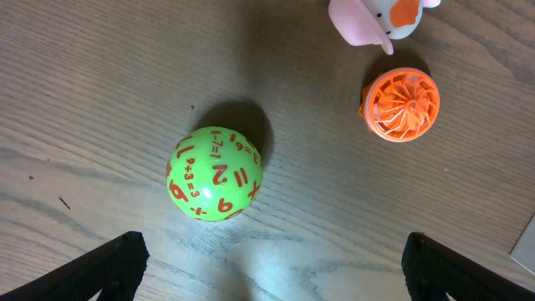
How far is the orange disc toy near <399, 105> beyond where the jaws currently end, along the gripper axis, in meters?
0.110 meters.
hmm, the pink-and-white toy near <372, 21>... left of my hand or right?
Right.
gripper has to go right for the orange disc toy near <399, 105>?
Yes.
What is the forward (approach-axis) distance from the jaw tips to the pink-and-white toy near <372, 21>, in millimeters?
107 millimeters.
